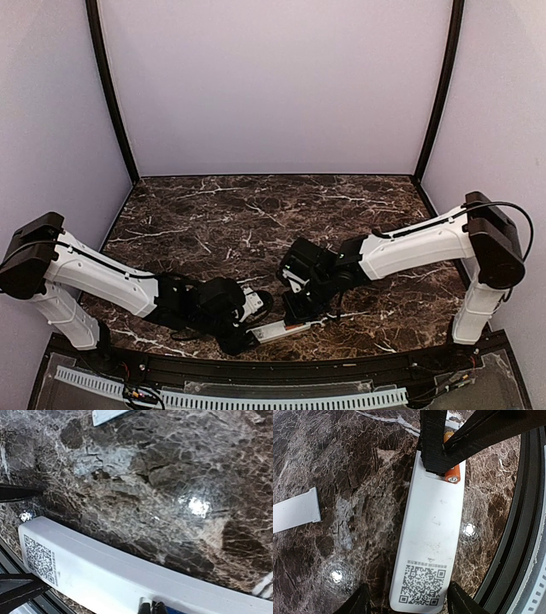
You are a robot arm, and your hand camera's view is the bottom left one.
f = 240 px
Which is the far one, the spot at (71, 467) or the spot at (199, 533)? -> spot at (71, 467)
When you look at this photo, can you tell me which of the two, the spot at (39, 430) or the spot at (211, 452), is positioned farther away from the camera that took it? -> spot at (39, 430)
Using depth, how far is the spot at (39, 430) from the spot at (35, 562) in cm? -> 8.0
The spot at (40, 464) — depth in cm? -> 13.6
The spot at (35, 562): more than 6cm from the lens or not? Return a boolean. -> true
